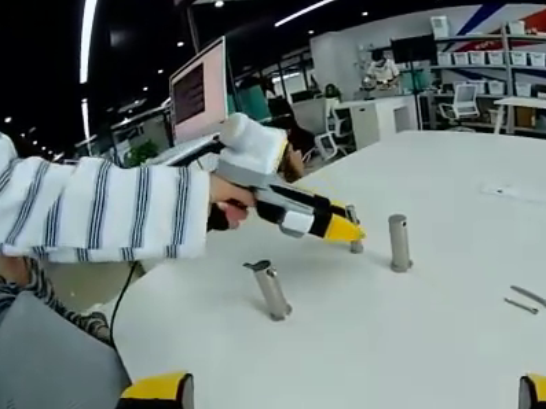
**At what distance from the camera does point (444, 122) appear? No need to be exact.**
Approximately 391 cm

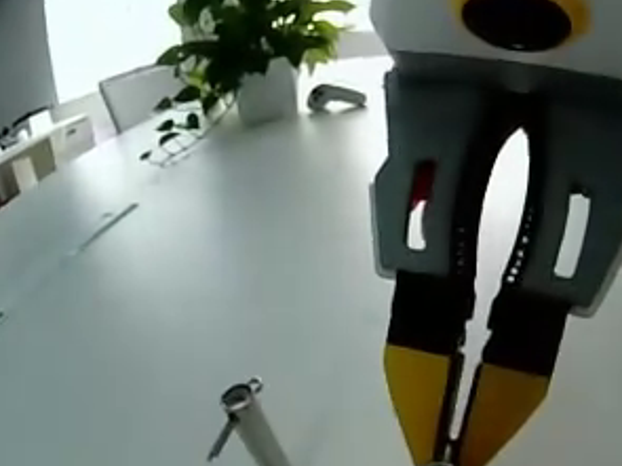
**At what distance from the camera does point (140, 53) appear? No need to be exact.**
Approximately 311 cm

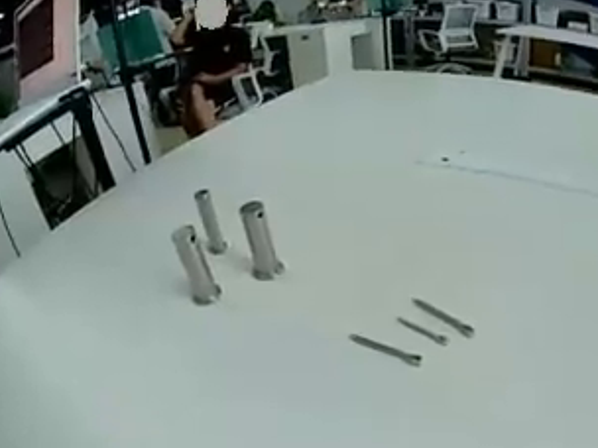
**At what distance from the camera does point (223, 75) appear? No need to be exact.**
Approximately 228 cm

